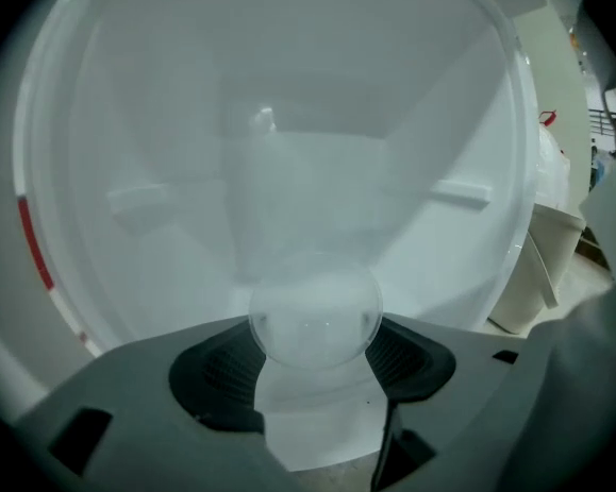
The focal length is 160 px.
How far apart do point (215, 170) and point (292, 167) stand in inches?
3.38

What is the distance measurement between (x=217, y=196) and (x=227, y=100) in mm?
108

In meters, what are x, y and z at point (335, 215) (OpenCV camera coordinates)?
(0.035, -0.039, 0.200)

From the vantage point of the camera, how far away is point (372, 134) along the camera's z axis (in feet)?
0.55

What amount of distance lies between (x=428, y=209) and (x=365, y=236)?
119 millimetres

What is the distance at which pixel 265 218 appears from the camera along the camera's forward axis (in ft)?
0.61

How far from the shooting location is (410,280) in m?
0.25

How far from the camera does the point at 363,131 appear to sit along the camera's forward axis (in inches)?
6.48

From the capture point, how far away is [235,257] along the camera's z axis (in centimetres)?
19.4

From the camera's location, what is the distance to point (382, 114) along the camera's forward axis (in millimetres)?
156

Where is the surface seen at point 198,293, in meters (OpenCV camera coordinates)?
(-0.152, 0.068, 0.197)

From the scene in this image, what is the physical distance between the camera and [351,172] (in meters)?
0.18

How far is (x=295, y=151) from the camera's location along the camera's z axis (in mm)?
164

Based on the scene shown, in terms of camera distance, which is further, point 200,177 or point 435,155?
point 435,155

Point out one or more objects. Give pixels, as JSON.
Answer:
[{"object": "clear plastic cup", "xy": [315, 318]}]

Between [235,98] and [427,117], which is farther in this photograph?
[427,117]

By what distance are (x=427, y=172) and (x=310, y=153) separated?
0.602 feet

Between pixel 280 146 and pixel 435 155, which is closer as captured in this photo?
pixel 280 146
